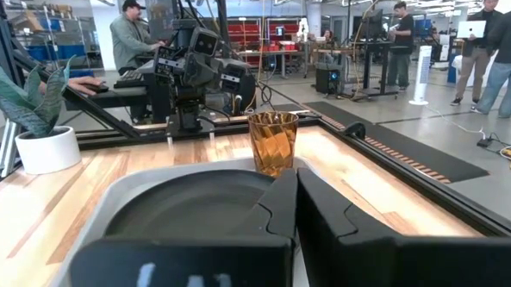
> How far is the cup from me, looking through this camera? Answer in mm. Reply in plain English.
In camera coordinates, the cup has a depth of 466 mm.
